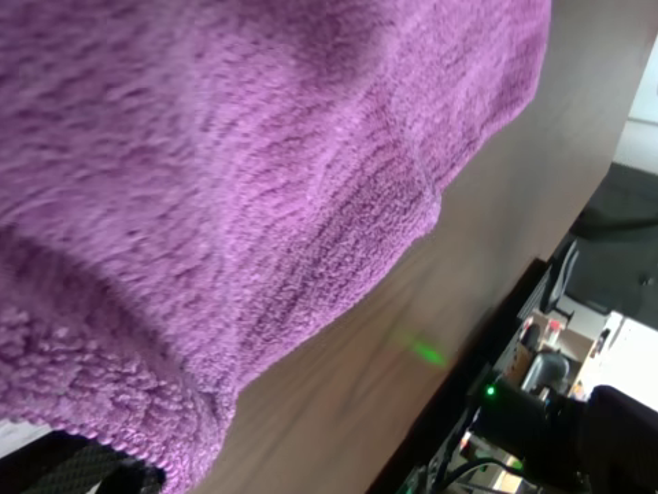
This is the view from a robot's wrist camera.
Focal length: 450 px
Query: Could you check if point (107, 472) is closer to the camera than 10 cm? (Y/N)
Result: Y
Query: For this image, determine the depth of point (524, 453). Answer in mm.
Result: 405 mm
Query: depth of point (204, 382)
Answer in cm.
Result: 13.7 cm
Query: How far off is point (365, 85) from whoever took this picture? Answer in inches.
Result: 5.9 in
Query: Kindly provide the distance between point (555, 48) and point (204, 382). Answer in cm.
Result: 30.7 cm
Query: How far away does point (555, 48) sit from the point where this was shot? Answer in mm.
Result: 294 mm
